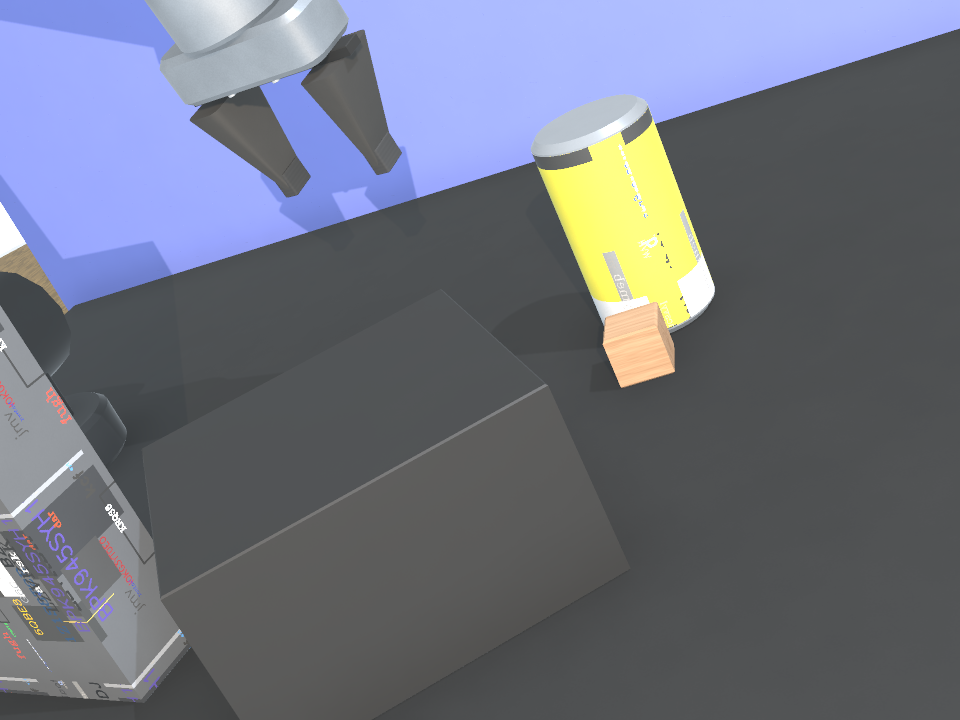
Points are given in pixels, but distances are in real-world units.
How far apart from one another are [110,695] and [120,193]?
0.713 m

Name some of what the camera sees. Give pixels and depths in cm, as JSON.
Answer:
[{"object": "box", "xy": [373, 519], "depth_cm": 45.5}]

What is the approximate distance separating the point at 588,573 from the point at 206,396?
0.458 m

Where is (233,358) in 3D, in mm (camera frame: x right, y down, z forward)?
(-188, -1, 923)

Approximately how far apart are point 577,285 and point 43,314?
0.367 metres

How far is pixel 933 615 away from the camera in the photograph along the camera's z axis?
409 millimetres

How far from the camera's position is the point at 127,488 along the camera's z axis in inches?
31.03

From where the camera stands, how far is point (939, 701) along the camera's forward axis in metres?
0.377

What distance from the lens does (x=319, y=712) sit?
473mm

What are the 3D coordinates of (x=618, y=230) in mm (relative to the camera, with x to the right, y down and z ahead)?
(73, -68, 635)

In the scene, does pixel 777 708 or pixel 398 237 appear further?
pixel 398 237

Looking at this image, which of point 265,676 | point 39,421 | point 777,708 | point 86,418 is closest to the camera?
point 777,708

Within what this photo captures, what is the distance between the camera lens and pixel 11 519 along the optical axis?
0.516 m

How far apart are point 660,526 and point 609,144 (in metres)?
0.207

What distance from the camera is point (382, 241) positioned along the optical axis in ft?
3.363

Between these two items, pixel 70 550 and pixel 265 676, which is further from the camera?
pixel 70 550

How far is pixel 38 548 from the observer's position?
0.523 meters

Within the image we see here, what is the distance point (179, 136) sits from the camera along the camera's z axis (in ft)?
3.702
